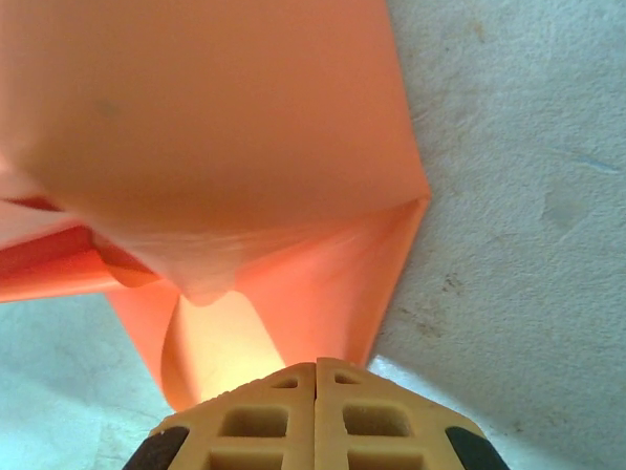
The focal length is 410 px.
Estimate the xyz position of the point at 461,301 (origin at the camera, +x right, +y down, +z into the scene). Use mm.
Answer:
(32, 14, 88)

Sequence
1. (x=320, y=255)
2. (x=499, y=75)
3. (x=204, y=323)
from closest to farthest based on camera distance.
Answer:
1. (x=499, y=75)
2. (x=320, y=255)
3. (x=204, y=323)

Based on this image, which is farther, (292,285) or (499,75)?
(292,285)

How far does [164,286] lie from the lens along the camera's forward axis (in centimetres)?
13.6

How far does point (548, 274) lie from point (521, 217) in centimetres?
1.2

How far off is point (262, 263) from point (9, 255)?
77 millimetres

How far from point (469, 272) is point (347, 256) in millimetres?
27

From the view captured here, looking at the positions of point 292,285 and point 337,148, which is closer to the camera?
point 337,148

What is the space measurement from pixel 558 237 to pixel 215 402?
0.07m

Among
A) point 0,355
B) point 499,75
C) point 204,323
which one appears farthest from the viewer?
point 0,355

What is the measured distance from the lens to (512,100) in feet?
0.24

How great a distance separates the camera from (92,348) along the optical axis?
18.6 centimetres

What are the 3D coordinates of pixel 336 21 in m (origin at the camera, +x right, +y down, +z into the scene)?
(0.004, -0.041, 0.079)

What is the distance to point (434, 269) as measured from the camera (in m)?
0.09

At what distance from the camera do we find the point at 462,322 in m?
0.09

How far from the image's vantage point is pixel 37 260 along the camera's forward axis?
0.12 m

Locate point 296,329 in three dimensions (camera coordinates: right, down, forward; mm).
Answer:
(-4, 25, 111)

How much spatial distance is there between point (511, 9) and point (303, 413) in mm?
79

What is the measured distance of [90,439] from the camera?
0.681 ft

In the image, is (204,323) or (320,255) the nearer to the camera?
(320,255)

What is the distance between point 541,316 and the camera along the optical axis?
3.13 inches

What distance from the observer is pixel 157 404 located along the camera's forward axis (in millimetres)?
165

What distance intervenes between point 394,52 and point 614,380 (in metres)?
0.07
